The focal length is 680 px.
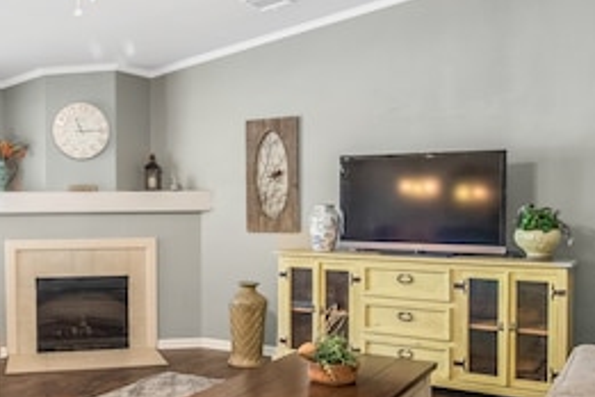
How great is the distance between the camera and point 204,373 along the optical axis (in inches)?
183

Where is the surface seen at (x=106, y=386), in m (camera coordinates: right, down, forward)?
(-1.23, 1.20, 4.13)

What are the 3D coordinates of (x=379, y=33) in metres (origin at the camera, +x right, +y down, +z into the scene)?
(0.53, -1.14, 5.03)

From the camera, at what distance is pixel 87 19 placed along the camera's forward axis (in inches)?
171

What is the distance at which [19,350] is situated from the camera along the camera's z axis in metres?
4.88

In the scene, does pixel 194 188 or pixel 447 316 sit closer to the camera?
pixel 447 316

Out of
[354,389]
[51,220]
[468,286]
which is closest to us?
[354,389]

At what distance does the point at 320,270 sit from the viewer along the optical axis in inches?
184

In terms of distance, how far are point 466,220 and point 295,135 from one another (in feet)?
4.76

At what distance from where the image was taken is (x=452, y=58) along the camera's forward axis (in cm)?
482

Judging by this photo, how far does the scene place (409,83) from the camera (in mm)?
4933

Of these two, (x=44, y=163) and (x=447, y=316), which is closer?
(x=447, y=316)

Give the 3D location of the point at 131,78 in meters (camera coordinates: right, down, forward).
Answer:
(-1.40, -0.99, 5.56)

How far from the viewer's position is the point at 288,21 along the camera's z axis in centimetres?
508

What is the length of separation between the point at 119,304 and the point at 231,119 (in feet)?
5.67

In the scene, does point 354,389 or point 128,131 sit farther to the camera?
point 128,131

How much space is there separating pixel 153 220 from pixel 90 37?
4.95ft

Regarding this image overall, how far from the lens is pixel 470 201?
176 inches

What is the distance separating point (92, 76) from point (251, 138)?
4.53 ft

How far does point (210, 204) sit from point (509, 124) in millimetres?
2260

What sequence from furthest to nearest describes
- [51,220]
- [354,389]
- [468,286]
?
[51,220], [468,286], [354,389]

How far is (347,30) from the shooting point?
16.8ft

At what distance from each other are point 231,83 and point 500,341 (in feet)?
9.10
